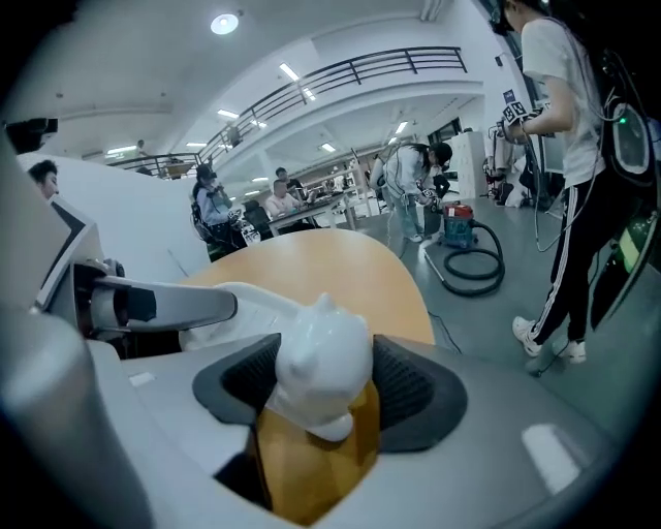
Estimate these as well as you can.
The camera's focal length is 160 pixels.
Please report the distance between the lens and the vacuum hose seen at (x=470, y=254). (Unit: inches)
Roughly 43.5in from the viewpoint.
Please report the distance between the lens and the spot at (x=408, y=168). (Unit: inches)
Roughly 49.8in from the viewpoint.
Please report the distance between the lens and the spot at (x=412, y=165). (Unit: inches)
Roughly 48.8in from the viewpoint.
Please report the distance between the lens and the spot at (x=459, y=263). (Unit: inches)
Roughly 42.2in from the viewpoint.
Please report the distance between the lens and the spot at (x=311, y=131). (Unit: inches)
Roughly 110.8in from the viewpoint.
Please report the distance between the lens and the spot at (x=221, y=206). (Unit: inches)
Roughly 50.5in from the viewpoint.
